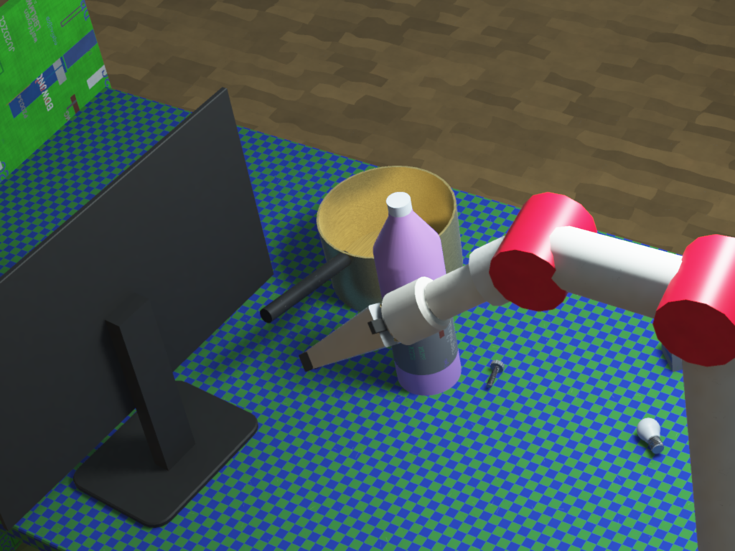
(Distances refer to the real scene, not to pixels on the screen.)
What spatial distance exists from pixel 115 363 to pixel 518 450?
20.87 inches

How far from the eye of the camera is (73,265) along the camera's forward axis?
2084 mm

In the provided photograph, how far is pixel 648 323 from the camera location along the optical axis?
7.904 feet

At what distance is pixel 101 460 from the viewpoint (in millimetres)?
2359

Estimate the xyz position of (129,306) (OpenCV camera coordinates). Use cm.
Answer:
(-29.4, 3.9, 217.1)

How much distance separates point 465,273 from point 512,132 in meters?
2.08

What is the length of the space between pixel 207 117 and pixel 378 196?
18.11 inches

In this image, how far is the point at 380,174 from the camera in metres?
2.57

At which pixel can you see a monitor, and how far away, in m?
(131, 330), 2.169 m

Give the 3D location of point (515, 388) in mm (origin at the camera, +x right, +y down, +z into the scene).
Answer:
(199, 152, 2357)

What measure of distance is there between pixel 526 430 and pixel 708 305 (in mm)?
786

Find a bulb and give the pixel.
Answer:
(650, 434)

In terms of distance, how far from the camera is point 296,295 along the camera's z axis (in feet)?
7.75

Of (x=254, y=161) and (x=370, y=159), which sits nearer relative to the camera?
(x=254, y=161)

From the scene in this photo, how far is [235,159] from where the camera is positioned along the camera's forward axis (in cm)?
226.7

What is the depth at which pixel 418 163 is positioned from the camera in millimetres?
3811

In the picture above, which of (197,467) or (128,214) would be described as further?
(197,467)

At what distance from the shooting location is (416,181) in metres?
2.56

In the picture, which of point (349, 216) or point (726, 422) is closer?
point (726, 422)
